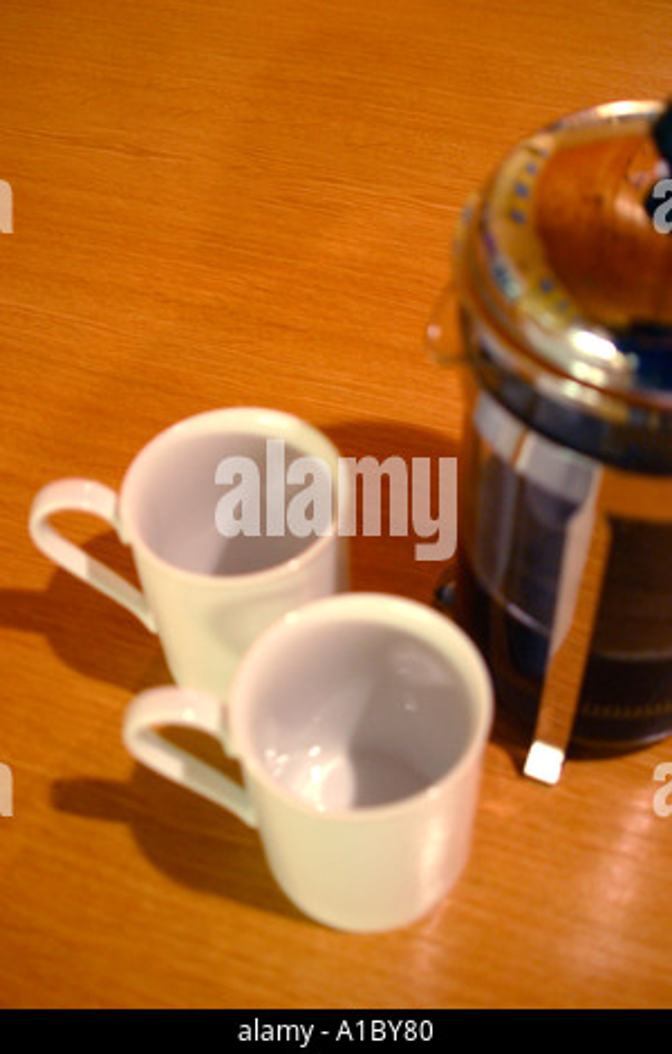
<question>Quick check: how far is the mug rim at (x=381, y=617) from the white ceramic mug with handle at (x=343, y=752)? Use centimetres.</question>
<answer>6.4</answer>
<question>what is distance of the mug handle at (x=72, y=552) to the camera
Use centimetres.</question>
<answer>58.1</answer>
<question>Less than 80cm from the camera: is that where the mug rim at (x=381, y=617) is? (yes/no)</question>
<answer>Yes.</answer>
